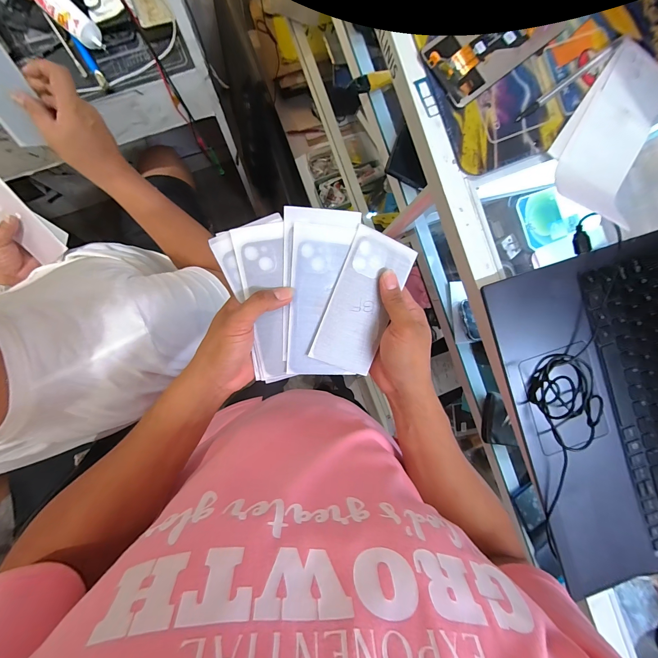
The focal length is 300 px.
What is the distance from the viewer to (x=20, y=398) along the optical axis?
1.112 feet

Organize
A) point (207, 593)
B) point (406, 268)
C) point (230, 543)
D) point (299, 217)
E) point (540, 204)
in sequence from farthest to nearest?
point (540, 204), point (406, 268), point (299, 217), point (230, 543), point (207, 593)

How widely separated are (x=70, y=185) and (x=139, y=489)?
4.486ft

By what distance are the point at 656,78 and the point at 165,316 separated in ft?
2.11

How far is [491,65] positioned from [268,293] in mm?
325

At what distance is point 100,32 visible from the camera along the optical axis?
50.3 cm

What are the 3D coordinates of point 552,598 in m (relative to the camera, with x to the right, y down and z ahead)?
(0.188, 0.227, 0.248)

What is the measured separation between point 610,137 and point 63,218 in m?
1.63

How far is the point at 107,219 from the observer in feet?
4.25

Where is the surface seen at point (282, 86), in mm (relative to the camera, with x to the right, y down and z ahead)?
(-144, -749, 910)

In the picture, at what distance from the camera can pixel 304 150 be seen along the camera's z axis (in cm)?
100.4

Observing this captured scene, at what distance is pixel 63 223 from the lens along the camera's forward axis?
1.19 metres

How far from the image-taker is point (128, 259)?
622mm

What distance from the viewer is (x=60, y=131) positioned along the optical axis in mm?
428

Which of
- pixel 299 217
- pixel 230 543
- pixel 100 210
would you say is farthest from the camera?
pixel 100 210

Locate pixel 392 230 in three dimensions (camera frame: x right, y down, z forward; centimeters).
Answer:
(10.6, -16.4, 49.3)

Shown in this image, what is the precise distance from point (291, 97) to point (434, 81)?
2.903 ft

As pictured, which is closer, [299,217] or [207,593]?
[207,593]

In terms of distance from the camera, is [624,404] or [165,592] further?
[624,404]

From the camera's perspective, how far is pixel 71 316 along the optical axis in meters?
0.38

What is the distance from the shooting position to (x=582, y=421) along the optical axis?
0.31 m

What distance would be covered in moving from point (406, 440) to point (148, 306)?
383 millimetres

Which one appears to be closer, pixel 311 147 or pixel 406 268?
pixel 406 268
